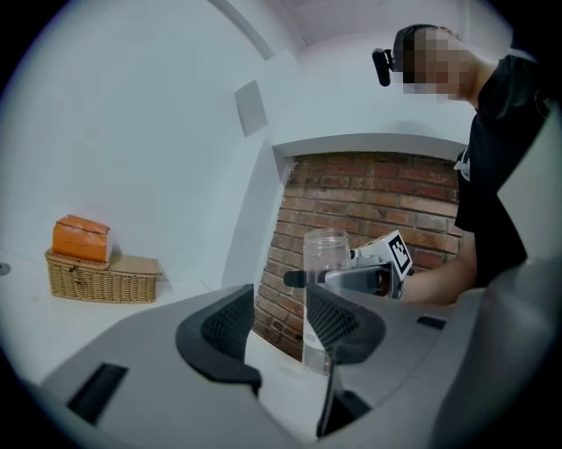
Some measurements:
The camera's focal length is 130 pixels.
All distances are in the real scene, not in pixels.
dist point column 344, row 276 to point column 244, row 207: 42.5 cm
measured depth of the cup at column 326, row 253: 13.7 cm
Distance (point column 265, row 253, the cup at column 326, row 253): 47.6 cm
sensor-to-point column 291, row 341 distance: 42.9 cm
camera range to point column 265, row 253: 58.7 cm
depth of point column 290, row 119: 44.8 cm
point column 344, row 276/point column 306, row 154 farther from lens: point column 306, row 154
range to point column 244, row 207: 47.7 cm
